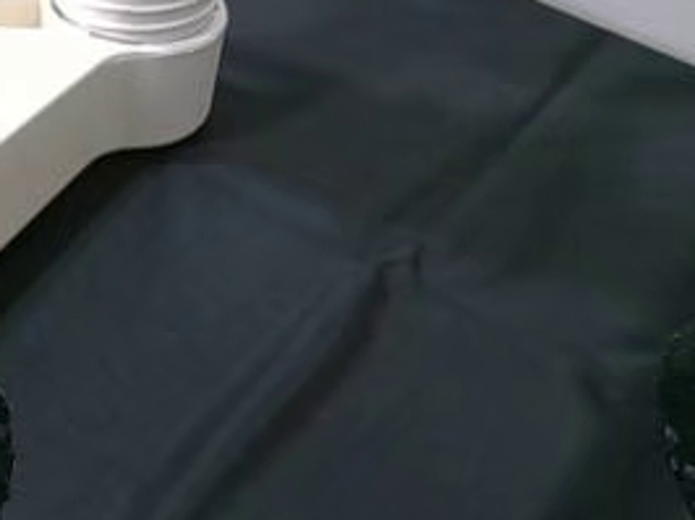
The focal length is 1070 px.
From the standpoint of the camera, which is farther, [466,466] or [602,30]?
[602,30]

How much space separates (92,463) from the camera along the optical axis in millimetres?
223

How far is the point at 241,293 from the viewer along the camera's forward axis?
0.267m

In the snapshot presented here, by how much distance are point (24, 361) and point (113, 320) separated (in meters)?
0.025

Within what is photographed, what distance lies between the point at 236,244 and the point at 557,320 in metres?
0.087

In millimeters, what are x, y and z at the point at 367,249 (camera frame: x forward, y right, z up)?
(289, 5, 2)

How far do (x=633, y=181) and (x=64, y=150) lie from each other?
0.584 ft

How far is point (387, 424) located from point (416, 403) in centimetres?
1.0

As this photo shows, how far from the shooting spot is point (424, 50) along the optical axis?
38.1 cm

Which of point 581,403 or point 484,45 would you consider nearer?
point 581,403

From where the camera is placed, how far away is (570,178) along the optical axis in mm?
337

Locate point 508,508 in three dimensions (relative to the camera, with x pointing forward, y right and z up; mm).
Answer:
(236, 35, -55)

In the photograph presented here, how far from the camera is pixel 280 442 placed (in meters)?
0.238

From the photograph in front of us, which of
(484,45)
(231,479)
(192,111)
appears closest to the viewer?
(231,479)

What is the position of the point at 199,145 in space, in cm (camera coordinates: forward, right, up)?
(30.7, -4.3, 3.3)

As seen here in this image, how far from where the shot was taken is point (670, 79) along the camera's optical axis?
398mm

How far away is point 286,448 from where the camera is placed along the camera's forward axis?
0.777 ft

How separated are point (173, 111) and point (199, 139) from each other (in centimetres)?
1.4

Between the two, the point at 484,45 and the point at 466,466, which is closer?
the point at 466,466

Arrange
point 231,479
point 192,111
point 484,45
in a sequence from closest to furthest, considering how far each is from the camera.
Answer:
point 231,479 < point 192,111 < point 484,45

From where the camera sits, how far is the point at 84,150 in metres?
0.286

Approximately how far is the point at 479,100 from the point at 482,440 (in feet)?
0.489

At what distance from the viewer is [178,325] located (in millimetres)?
256
